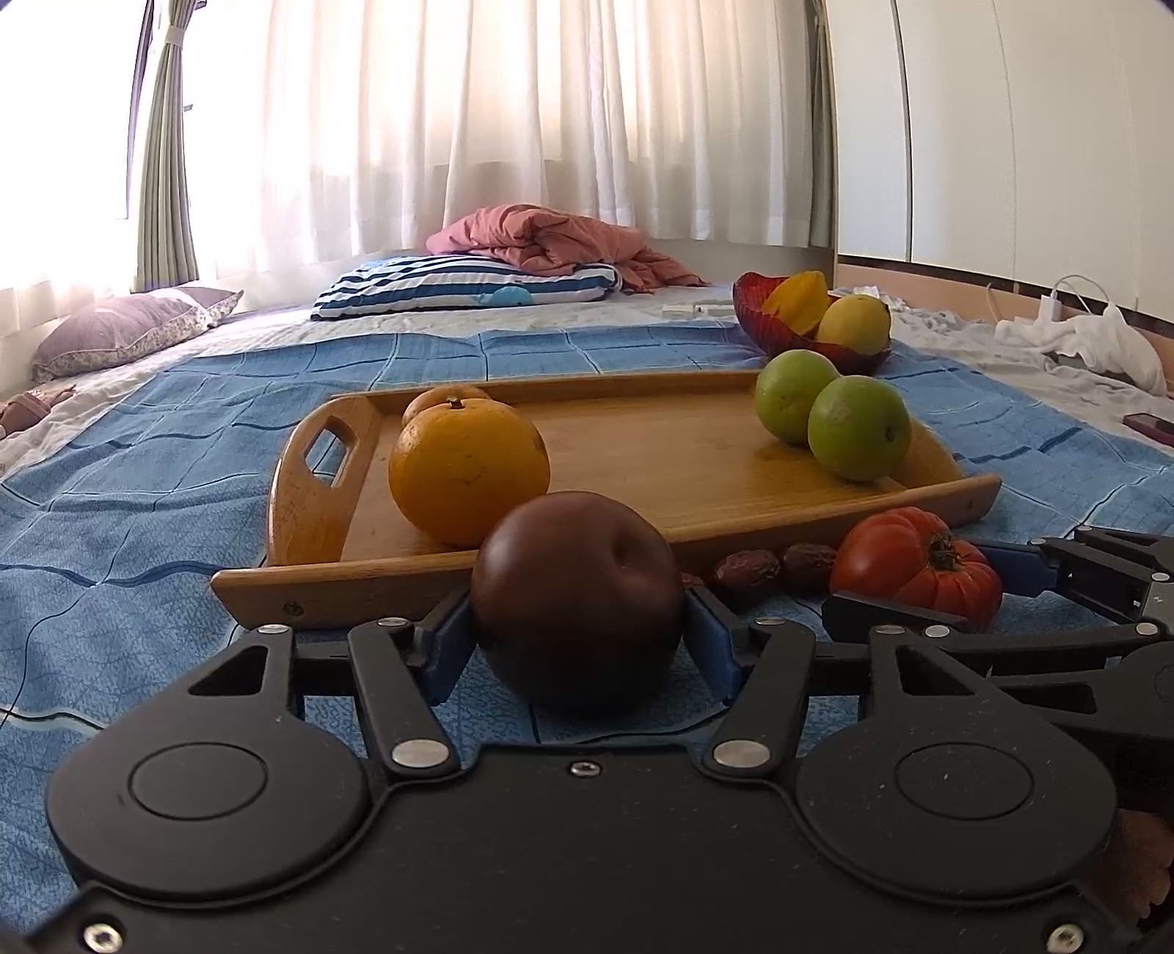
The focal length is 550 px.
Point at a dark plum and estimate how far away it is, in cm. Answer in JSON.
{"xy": [575, 602], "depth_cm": 12.3}
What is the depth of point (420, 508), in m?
0.204
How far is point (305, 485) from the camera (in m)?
0.230
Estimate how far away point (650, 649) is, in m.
0.126
